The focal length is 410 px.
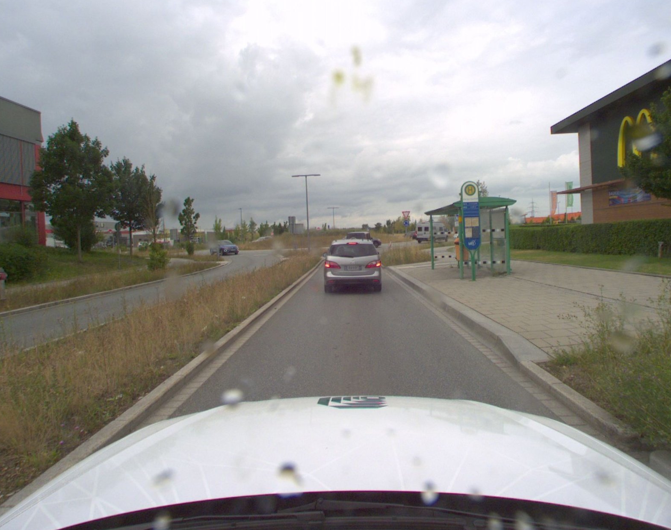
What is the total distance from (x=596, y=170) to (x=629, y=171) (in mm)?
16502

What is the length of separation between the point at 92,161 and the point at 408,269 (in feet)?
73.8

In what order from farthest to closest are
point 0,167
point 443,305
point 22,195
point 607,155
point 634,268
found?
point 22,195
point 0,167
point 607,155
point 634,268
point 443,305

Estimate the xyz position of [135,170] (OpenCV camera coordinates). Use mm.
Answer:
(-16587, -7813, 34499)

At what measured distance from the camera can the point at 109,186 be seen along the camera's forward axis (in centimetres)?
2733

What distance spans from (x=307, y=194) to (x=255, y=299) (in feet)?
91.6

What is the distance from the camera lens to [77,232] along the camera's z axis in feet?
91.5

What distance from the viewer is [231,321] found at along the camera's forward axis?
25.3ft

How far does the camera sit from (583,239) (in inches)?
776

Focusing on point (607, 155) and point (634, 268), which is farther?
point (607, 155)

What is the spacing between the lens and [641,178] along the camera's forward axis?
1382cm

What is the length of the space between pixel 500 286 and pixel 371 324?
4816mm

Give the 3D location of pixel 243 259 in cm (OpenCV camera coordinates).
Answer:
(-806, -56, 3689)

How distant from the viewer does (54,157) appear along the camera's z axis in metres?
25.7

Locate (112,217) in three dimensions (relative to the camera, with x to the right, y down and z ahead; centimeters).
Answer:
(-1786, -378, 3361)

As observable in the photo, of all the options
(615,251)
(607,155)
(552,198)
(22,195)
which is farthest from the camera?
(552,198)

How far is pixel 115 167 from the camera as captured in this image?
33896mm

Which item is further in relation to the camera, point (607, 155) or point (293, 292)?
point (607, 155)

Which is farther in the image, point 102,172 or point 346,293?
point 102,172

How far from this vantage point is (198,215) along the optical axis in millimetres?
42525

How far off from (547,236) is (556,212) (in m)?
56.3

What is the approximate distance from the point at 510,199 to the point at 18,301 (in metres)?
15.0

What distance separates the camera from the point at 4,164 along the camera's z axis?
2966 cm
